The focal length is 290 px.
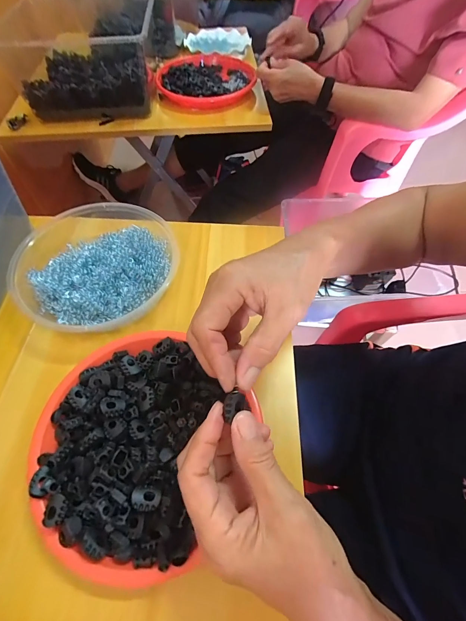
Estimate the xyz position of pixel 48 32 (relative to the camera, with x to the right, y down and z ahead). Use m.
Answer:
(-0.547, -0.826, 0.856)

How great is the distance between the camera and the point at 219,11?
4.032ft

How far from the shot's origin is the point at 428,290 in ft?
1.989

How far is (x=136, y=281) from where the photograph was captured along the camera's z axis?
13.61 inches

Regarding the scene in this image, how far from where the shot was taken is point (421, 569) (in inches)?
11.58

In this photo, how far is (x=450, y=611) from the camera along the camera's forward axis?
10.83 inches

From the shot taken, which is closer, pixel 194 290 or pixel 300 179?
pixel 194 290

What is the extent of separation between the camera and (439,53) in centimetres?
55.1

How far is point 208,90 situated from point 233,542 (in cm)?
80.4

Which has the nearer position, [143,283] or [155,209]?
[143,283]

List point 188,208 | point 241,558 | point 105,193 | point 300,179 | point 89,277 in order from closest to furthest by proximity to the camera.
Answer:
point 241,558 < point 89,277 < point 300,179 < point 188,208 < point 105,193

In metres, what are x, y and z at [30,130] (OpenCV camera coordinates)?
(-0.430, -0.382, 0.613)

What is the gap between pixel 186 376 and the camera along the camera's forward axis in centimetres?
28.5

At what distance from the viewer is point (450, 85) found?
1.892 ft

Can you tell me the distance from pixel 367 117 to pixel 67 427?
0.766 metres

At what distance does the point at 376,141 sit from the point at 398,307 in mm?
513

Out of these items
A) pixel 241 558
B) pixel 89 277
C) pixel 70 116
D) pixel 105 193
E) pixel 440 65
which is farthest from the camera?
pixel 105 193

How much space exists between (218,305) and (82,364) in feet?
0.577

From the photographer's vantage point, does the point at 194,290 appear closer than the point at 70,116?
Yes

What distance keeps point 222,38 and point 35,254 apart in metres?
0.924

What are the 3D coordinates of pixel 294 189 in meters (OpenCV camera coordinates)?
(0.186, -0.369, 0.902)

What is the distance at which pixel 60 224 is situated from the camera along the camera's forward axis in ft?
1.231

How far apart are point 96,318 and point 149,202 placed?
937 mm
